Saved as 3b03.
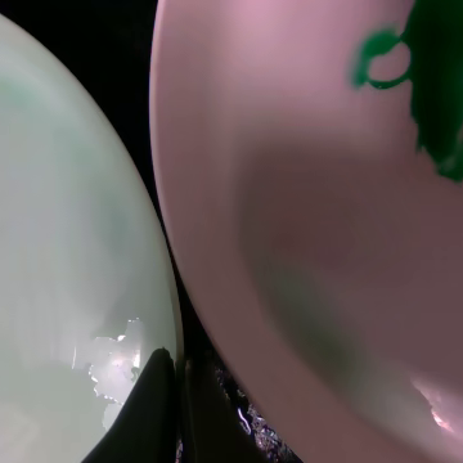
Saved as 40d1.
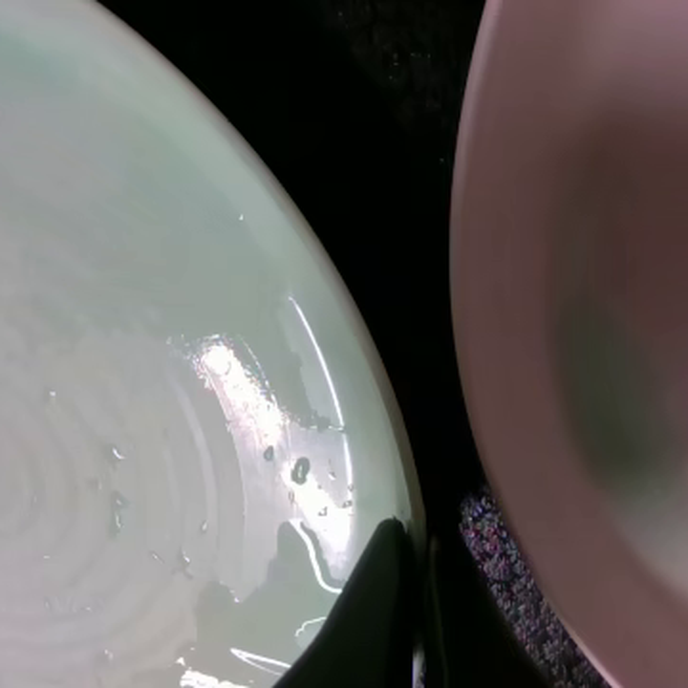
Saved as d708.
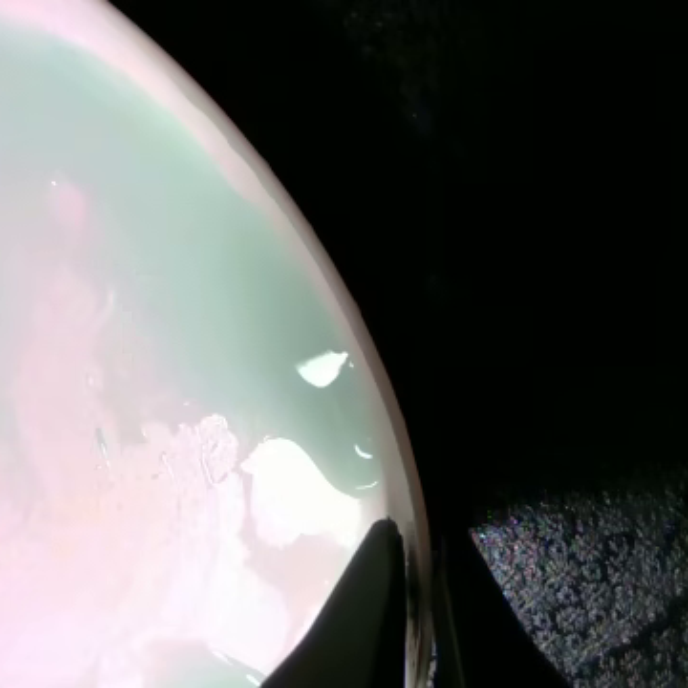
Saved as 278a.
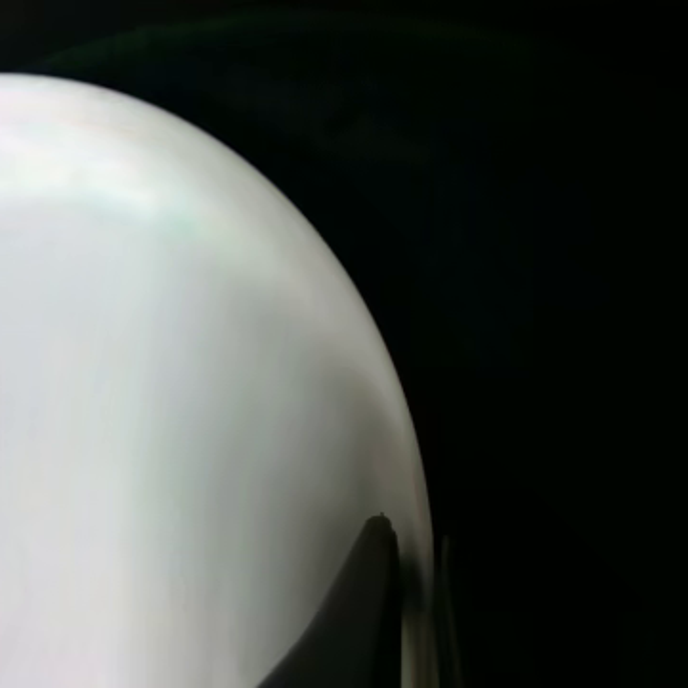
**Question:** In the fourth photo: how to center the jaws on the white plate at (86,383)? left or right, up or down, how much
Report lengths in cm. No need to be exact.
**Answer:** 6 to the left, 1 up

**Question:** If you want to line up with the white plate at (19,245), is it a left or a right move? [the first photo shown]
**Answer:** left

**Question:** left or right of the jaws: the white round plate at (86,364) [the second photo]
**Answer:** left

